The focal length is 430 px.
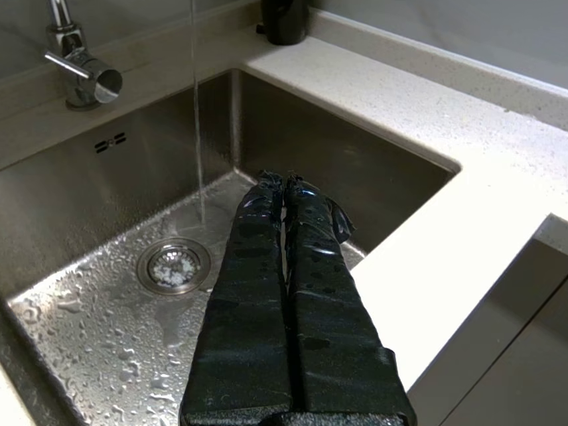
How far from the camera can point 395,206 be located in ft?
2.054

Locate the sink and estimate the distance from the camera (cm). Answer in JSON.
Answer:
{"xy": [30, 261], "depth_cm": 57.9}

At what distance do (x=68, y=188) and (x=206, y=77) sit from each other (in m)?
0.271

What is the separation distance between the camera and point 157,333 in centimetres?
57.4

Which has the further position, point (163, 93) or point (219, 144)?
point (219, 144)

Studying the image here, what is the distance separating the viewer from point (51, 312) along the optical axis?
57.6 cm

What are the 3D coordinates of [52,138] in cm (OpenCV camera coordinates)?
(-30.0, -9.7, 54.0)

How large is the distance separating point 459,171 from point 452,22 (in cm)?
24.2

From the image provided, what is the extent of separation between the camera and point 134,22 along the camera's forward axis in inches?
25.75

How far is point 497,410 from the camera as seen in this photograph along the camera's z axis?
27.87 inches

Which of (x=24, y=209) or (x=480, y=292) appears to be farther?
(x=24, y=209)

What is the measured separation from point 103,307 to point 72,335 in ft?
0.184

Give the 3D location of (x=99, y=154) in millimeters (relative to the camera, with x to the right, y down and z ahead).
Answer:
(-260, -82, 591)

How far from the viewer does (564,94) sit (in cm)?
58.9

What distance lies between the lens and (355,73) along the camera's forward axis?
0.692 m

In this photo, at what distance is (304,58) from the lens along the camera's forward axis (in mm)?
724

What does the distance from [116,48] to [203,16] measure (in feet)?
0.566
